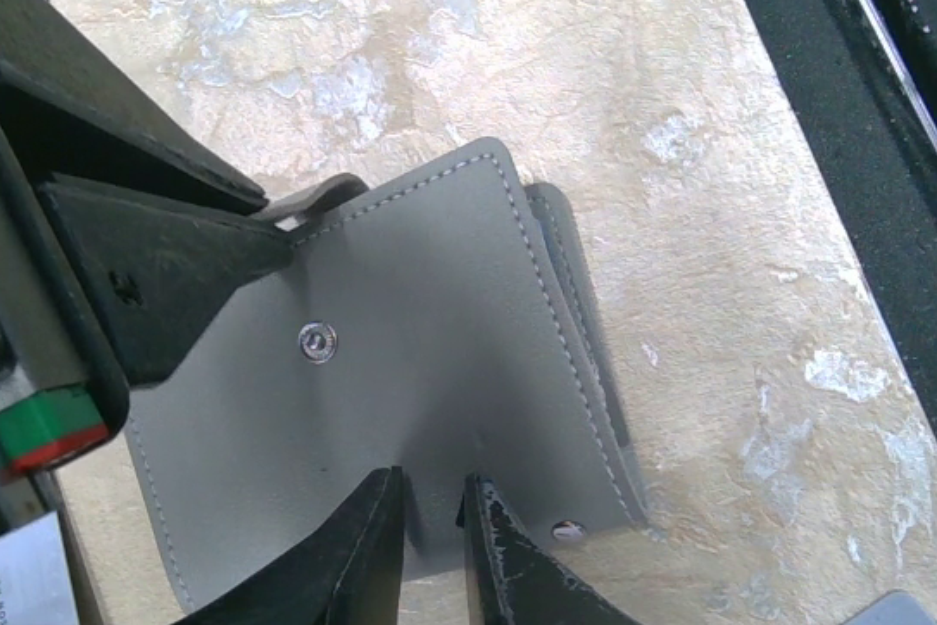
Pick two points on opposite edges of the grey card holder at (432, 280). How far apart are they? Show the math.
Physical size ≈ 10.6 cm
Opposite edges: (130, 438), (596, 322)
Apparent size = sqrt((596 - 130)^2 + (438 - 322)^2) = 480 px
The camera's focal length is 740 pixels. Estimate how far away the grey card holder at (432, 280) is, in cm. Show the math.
Depth = focal length * physical size / apparent size = 740 * 10.6 / 480 = 16.3 cm
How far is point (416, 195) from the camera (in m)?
0.152
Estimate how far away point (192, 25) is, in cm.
19.7
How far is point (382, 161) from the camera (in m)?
0.175
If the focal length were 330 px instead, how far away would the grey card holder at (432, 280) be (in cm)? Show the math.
Depth = focal length * physical size / apparent size = 330 * 10.6 / 480 = 7.3 cm
